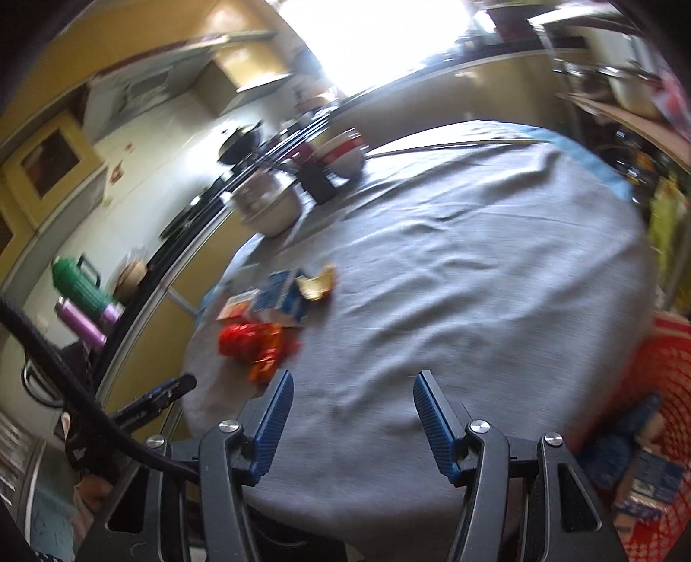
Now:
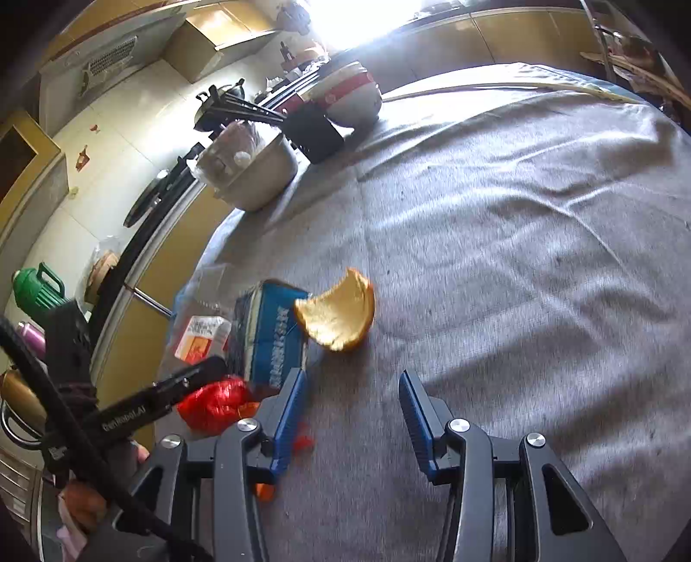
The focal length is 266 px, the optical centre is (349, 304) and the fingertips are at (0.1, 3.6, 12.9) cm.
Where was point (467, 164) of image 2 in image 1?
[403, 208]
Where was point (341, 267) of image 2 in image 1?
[325, 267]
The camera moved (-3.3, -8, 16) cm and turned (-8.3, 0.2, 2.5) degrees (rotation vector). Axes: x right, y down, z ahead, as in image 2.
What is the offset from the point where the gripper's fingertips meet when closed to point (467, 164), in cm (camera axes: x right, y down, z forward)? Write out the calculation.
Match in image 1: (403, 208)
Lens distortion: too large to triangulate
Depth ≈ 19.7 cm
Right of the camera ≈ 10.6 cm
Down from the camera ≈ -12.5 cm
From the fingertips = (right, down, depth) - fingertips = (10.6, -12.5, 19.7) - (0.1, 3.6, 12.9) = (10.5, -16.1, 6.8) cm
Between the fingers? no
